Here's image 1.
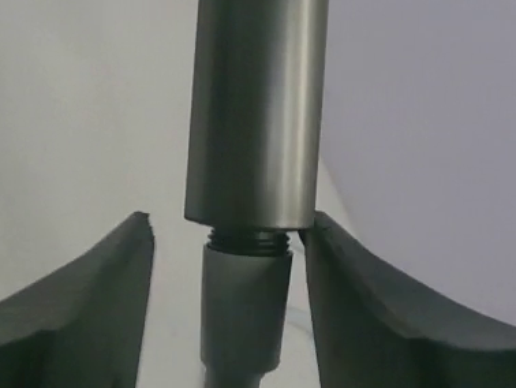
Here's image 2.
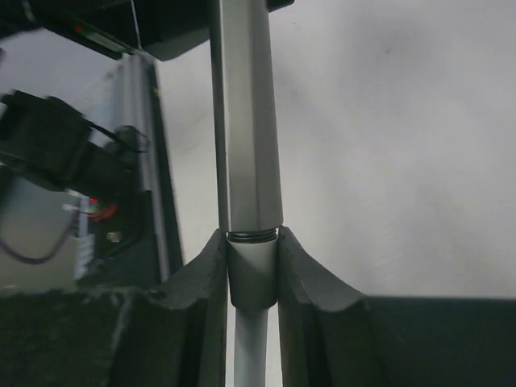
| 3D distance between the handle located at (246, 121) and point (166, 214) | 0.278 m |
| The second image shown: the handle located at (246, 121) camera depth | 0.119 m |
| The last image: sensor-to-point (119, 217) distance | 0.382 m |
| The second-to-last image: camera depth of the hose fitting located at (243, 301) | 0.130 m |
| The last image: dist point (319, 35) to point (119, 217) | 0.321 m |
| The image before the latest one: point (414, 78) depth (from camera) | 0.633 m |
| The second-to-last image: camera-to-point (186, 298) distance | 0.418 m |
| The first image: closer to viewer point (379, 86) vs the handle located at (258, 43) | the handle located at (258, 43) |
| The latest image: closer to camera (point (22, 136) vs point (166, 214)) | point (22, 136) |
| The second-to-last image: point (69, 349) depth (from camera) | 0.074 m |
